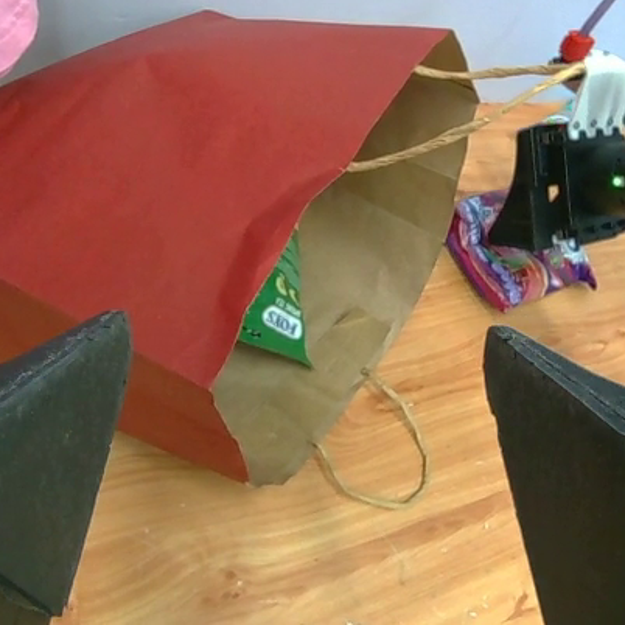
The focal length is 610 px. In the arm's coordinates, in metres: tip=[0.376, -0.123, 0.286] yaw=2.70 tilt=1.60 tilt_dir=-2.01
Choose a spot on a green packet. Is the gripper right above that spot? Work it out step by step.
Green packet: at (275, 322)
Where the gripper would land: (177, 591)
Offset right in the image ≈ 0.040 m
Offset up in the image ≈ 0.175 m
Image right, in the arm's axes = (cos(yaw), sin(yaw)) = (cos(2.70), sin(2.70)) = (-0.904, 0.427)
Image up, in the arm's axes = (-sin(yaw), cos(yaw)) = (-0.427, -0.904)
Move = offset right × image right + offset up × image up = 0.040 × (-0.904, 0.427) + 0.175 × (-0.427, -0.904) = (-0.111, -0.141) m
Target = tip + move = (0.376, -0.123) + (-0.111, -0.141) = (0.265, -0.264) m
Distance to move = √((-0.111)² + (-0.141)²) = 0.179 m
Lined up (within 0.02 m)? 0.179 ≥ 0.02, so no
